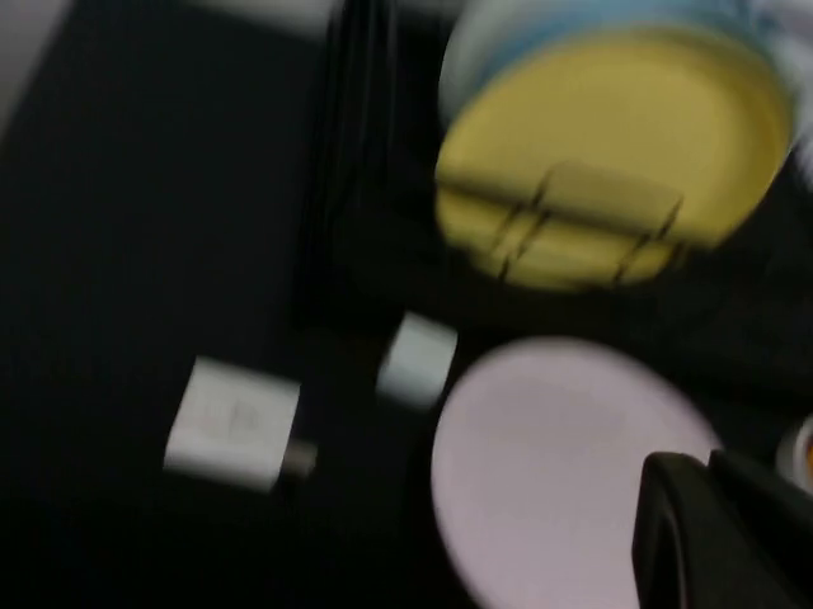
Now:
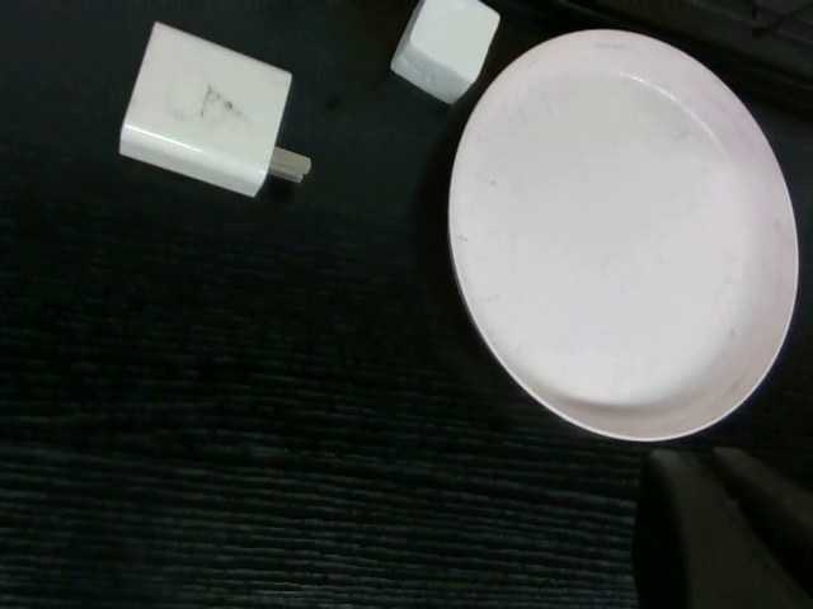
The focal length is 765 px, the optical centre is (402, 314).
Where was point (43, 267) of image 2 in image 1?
[95, 567]
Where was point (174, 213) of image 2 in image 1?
[204, 512]
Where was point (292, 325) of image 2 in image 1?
[304, 604]
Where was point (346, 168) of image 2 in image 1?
[344, 461]
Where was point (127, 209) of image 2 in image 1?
[166, 512]
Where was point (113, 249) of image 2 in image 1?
[153, 547]
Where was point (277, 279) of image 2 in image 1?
[290, 563]
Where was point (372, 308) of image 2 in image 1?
[374, 583]
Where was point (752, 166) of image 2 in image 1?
[685, 435]
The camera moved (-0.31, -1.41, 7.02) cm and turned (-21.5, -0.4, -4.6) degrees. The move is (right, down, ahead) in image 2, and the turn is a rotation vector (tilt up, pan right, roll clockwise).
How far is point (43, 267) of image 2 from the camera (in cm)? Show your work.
In image 1: (95, 567)
Lens distortion: small
Without the rotation = (95, 567) rotated by (21.5, 0.4, 4.6) degrees = (107, 248)
Shift in x = 107 − 43 = 64 px
Pixels from centre = 107 − 402 = -295 px
Depth = (focal length × move right − pixels from centre × move ahead) ÷ shift = (765 × (-0.31) − (-295) × 7.02) ÷ 64 = (-237.15 − (-2070.9)) ÷ 64 = 1833.75 ÷ 64 = 28.7 cm
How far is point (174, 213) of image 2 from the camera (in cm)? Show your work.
In image 1: (204, 512)
Lens distortion: small
Without the rotation = (204, 512) rotated by (21.5, 0.4, 4.6) degrees = (210, 205)
Shift in x = 210 − 174 = 36 px
Pixels from centre = 210 − 402 = -192 px
Depth = (focal length × move right − pixels from centre × move ahead) ÷ shift = (765 × (-0.31) − (-192) × 7.02) ÷ 36 = (-237.15 − (-1347.84)) ÷ 36 = 1110.69 ÷ 36 = 30.9 cm
